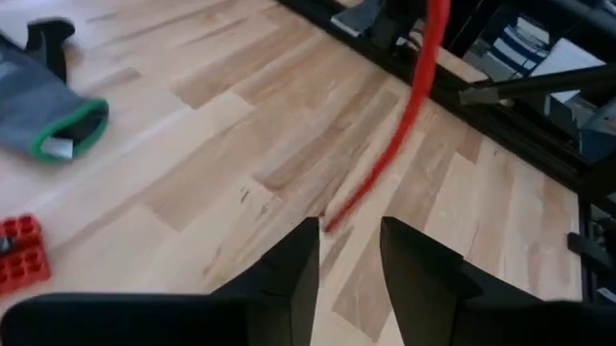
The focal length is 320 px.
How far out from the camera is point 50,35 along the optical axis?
309mm

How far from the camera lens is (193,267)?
243 millimetres

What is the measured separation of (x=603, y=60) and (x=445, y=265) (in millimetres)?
865

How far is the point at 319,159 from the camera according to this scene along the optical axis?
349 millimetres

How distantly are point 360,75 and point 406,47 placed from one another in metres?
0.10

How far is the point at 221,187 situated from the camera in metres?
0.29

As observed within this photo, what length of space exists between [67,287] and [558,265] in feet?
1.54

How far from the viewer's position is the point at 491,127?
47.1 centimetres

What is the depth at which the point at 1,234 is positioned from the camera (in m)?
0.21

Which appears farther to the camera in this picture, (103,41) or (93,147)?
(103,41)

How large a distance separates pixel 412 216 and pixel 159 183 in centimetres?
24.8

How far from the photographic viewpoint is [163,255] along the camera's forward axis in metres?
0.24

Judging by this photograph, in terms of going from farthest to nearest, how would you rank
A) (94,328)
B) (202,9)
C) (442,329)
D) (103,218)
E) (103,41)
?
(202,9)
(103,41)
(103,218)
(442,329)
(94,328)

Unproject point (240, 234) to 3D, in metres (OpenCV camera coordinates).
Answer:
(-0.057, 0.052, 0.270)

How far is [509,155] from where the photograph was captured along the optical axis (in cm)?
46.8

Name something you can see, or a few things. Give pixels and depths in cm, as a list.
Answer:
- grey glove (44,107): 26.2 cm
- small red block (13,257): 20.2 cm

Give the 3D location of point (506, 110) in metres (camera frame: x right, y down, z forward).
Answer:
(0.311, -0.098, 0.499)

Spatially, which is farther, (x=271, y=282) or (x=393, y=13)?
(x=393, y=13)
